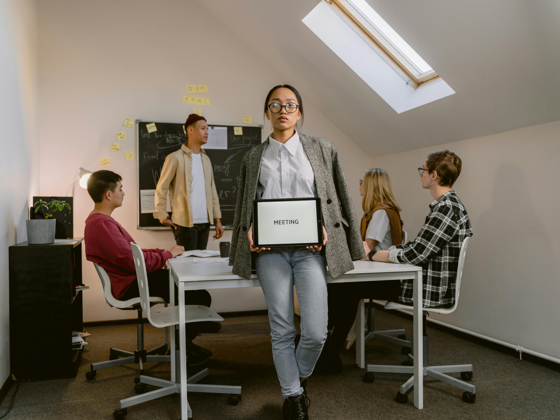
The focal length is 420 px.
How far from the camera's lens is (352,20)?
337 cm

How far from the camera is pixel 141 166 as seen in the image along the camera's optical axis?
3801 millimetres

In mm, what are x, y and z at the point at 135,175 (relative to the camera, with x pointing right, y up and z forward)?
(-1320, 314, 3802)

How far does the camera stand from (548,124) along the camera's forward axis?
2593 mm

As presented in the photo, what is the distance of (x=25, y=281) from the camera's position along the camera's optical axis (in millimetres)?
2348

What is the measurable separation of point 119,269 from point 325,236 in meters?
1.31

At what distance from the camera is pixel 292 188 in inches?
72.4

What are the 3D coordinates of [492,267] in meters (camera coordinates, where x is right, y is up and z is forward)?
(1.50, -0.41, 3.00)

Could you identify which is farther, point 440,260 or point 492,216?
point 492,216

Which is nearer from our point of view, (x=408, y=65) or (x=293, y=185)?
(x=293, y=185)

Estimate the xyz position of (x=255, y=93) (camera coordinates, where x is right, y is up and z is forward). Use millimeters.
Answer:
(-242, 1154, 4164)

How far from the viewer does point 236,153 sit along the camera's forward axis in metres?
4.09

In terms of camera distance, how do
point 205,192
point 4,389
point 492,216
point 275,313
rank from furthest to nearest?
point 205,192 → point 492,216 → point 4,389 → point 275,313

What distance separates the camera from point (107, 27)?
3.75 meters

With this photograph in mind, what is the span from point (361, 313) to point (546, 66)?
172 centimetres

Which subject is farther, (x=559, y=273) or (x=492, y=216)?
(x=492, y=216)

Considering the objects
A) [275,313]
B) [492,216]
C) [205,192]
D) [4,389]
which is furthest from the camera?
[205,192]

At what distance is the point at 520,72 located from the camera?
2429mm

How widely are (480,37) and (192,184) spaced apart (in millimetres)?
2358

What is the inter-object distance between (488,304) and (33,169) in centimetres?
353

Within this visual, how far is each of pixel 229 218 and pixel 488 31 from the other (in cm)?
263

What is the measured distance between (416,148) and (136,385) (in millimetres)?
2902

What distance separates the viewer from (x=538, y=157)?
2.65 metres
